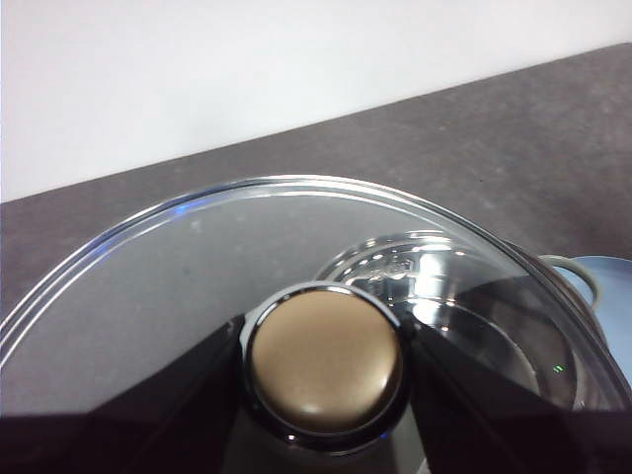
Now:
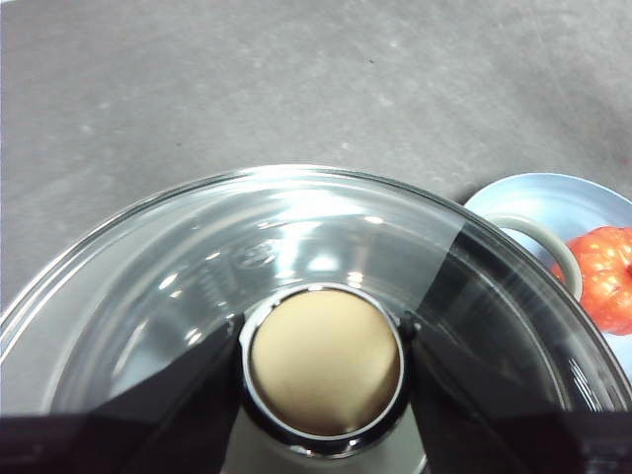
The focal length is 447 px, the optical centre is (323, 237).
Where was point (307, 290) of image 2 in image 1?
moved
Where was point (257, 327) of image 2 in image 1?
moved
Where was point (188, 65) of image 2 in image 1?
[355, 178]
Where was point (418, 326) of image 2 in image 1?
on the gripper
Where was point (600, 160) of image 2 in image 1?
out of view
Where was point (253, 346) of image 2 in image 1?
moved
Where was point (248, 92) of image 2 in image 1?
hidden
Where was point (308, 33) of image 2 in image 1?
[436, 162]
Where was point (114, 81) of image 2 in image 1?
hidden
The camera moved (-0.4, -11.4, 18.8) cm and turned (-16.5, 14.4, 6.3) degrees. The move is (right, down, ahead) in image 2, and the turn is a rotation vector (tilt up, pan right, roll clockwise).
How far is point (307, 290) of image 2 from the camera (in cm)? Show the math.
Same point in image 1: it moved, so can't triangulate
Depth: about 11.6 cm
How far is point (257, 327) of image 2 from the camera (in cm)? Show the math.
Same point in image 1: it moved, so can't triangulate
Depth: about 11.4 cm
